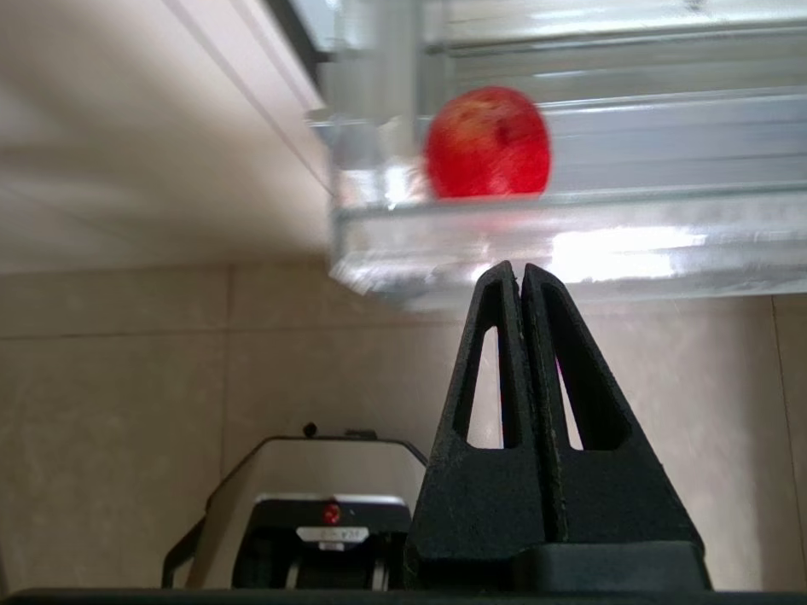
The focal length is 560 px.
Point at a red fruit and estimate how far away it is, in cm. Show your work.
Location: (486, 142)
Endpoints: (425, 145), (550, 139)
Apparent span = √((550 - 425)² + (145 - 139)²) = 125 px
Real span ≈ 7.2 cm
Distance from the camera = focal length · real span / apparent span = 560 · 7.2 / 125 = 32.3 cm
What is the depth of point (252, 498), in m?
0.954
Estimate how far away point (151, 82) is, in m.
0.538
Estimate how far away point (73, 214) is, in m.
0.894
